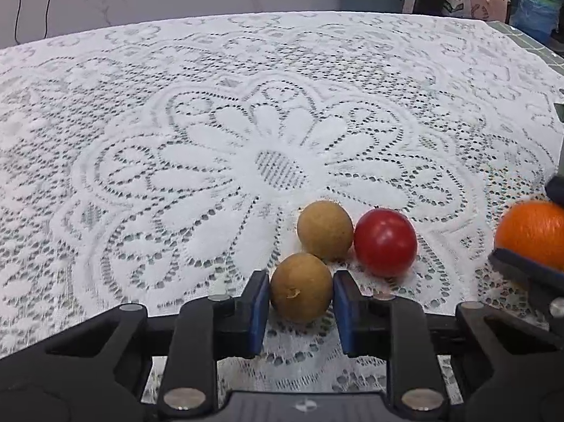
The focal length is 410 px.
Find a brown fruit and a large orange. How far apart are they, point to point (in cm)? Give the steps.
Brown fruit: at (301, 283), depth ≈ 14.3 cm
Large orange: at (543, 232), depth ≈ 15.1 cm
Gap in the image plane ≈ 10.4 cm
Depth gap = 15.1 − 14.3 = 0.8 cm
Total distance = √(gap in the image plane² + depth gap²) = √(10.4² + 0.8²) = 10.4 cm
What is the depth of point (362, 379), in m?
0.15
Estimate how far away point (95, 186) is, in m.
0.21
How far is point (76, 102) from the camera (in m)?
0.28
